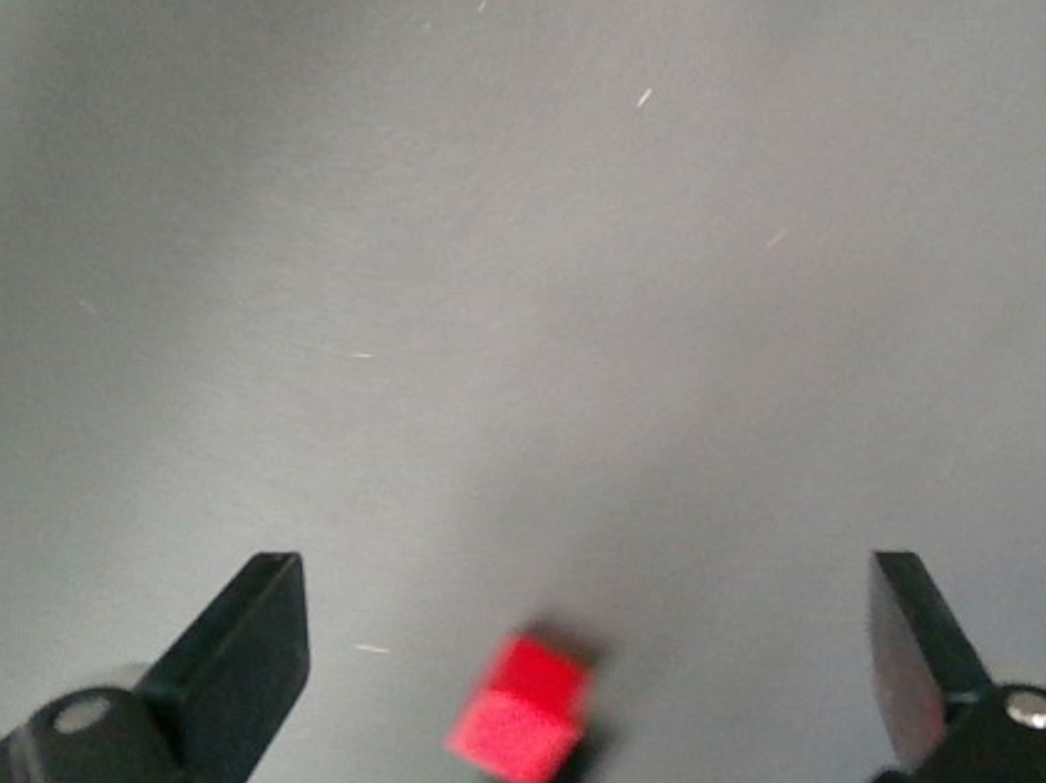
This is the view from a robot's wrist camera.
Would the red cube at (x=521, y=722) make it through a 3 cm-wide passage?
No
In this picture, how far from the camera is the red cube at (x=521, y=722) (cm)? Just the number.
37.1
